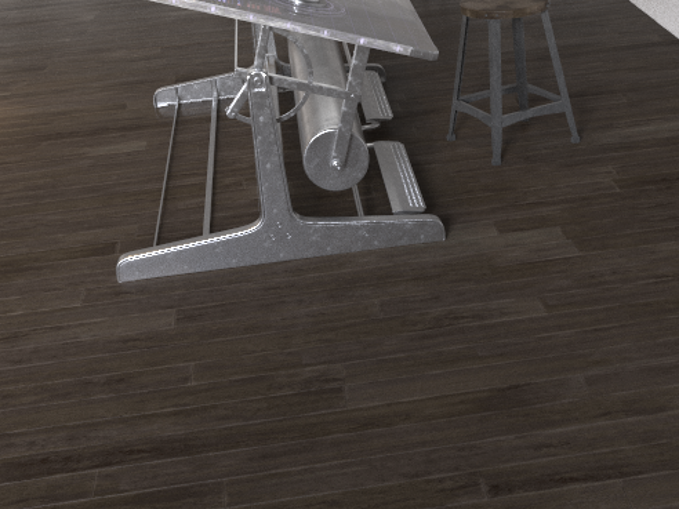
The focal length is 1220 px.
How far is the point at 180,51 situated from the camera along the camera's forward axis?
239 inches

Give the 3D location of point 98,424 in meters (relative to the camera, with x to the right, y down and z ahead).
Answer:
(-0.57, 0.40, 2.96)

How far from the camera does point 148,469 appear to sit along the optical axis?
9.05ft

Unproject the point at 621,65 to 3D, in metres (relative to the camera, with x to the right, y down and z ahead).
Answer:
(1.20, -0.81, 5.15)

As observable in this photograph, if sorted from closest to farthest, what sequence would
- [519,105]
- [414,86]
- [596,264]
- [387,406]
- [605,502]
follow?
[605,502] → [387,406] → [596,264] → [519,105] → [414,86]

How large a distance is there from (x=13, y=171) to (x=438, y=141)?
1585mm

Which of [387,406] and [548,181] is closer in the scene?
[387,406]

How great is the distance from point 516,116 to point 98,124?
182cm

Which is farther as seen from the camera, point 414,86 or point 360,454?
point 414,86

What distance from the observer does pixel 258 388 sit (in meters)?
3.03

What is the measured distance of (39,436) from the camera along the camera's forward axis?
294 centimetres

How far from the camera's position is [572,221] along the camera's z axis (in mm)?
3729

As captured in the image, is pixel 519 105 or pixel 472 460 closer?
pixel 472 460

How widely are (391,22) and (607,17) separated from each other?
2682 millimetres

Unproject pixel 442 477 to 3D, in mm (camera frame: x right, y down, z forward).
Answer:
(219, 477, 2586)

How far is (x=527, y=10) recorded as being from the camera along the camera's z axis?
4.10 m

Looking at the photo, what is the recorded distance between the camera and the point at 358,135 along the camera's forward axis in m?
3.65

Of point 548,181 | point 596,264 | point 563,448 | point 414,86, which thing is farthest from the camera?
point 414,86

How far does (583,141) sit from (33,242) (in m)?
1.91

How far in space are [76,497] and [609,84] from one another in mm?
3039

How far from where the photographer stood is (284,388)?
9.88ft

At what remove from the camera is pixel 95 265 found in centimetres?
382

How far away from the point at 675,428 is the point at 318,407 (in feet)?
2.75
